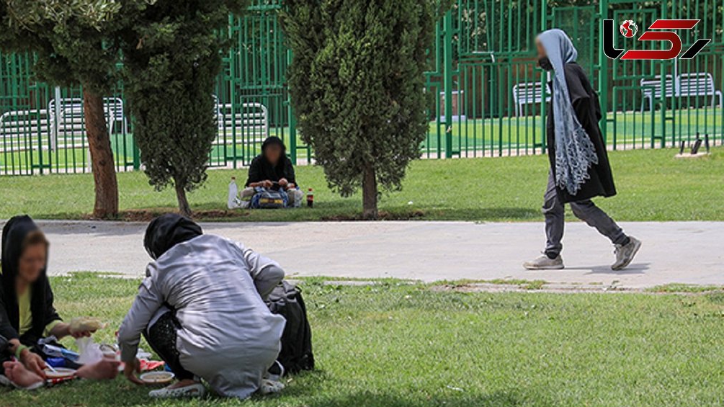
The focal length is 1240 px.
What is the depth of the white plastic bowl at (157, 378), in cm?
622.7
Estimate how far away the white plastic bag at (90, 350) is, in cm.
620.7
